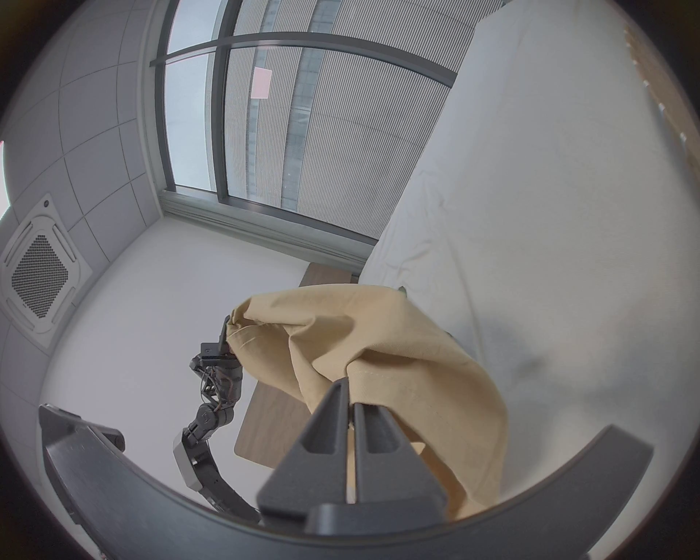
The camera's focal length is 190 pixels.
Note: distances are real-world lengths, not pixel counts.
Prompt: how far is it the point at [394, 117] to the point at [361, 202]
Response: Measured in 3D, the distance from the point at [394, 117] to the point at [361, 202] is 71.8 cm.

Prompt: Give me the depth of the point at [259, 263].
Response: The camera is separated from the point at [259, 263] by 163.0 cm.

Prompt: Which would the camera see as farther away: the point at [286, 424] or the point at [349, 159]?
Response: Of the two, the point at [286, 424] and the point at [349, 159], the farther is the point at [349, 159].

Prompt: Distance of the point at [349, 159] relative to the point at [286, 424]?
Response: From the point at [286, 424] to the point at [349, 159] it is 182.0 cm.

